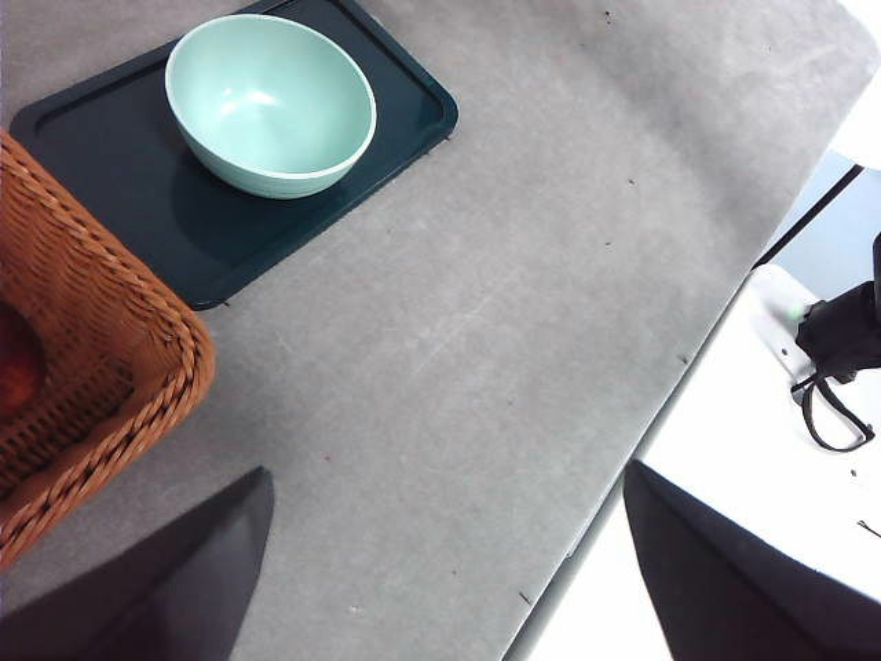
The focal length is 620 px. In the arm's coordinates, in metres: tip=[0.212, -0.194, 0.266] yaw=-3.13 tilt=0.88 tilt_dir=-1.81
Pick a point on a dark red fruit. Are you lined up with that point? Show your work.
Dark red fruit: pixel (15, 364)
Spot straight below the gripper: (326, 595)
Gap right in the picture ≈ -0.148 m
Gap up in the picture ≈ 0.085 m
Picture right, in the arm's axes = (cos(yaw), sin(yaw)) = (cos(-3.13), sin(-3.13)) = (-1.000, -0.012)
Picture up, in the arm's axes = (-sin(yaw), cos(yaw)) = (0.012, -1.000)
Move = gap right · picture right + gap up · picture up = -0.148 · (-1.000, -0.012) + 0.085 · (0.012, -1.000) = (0.149, -0.083) m
Target = tip + move = (0.212, -0.194) + (0.149, -0.083) = (0.361, -0.277) m
Length of the move = √(0.149² + (-0.083)²) = 0.171 m
Lined up (within 0.02 m)? 0.171 ≥ 0.02, so no
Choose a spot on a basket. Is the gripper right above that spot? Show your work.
Basket: pixel (125, 358)
Spot straight below the gripper: (326, 595)
Gap right in the picture ≈ -0.115 m
Gap up in the picture ≈ 0.108 m
Picture right, in the arm's axes = (cos(yaw), sin(yaw)) = (cos(-3.13), sin(-3.13)) = (-1.000, -0.012)
Picture up, in the arm's axes = (-sin(yaw), cos(yaw)) = (0.012, -1.000)
Move = gap right · picture right + gap up · picture up = -0.115 · (-1.000, -0.012) + 0.108 · (0.012, -1.000) = (0.116, -0.107) m
Target = tip + move = (0.212, -0.194) + (0.116, -0.107) = (0.328, -0.301) m
Length of the move = √(0.116² + (-0.107)²) = 0.158 m
Lined up (within 0.02 m)? 0.158 ≥ 0.02, so no
